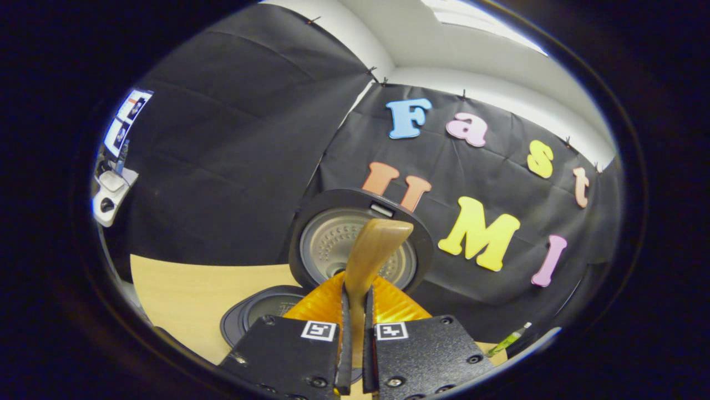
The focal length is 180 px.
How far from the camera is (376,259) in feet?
0.321

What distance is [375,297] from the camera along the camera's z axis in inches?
3.95

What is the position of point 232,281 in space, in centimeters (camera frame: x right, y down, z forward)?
(-33.9, 24.8, 37.0)

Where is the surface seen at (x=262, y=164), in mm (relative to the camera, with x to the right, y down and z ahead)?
(-429, -210, 751)

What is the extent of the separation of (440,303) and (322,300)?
0.768 metres

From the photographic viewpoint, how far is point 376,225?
0.315ft

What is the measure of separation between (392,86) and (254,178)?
1.076 metres

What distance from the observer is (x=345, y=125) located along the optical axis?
95.3 centimetres

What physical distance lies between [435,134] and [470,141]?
7.53 inches

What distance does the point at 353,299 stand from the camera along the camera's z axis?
4.11 inches

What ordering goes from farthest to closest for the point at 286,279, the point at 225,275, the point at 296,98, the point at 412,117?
the point at 412,117
the point at 296,98
the point at 286,279
the point at 225,275

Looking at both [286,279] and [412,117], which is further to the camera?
[412,117]

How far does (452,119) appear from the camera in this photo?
2.528 ft

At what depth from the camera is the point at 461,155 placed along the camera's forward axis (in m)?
0.731

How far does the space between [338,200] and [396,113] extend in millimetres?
912

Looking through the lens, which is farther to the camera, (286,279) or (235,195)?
(235,195)

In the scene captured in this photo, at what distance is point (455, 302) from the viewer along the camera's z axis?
57.2cm

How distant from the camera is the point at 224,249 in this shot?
0.720 m

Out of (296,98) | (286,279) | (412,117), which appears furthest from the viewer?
(412,117)

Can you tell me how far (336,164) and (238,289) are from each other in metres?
0.779

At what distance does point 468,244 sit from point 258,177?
1.013 m

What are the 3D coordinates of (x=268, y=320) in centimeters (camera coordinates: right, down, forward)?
(-4.1, 6.4, 6.1)
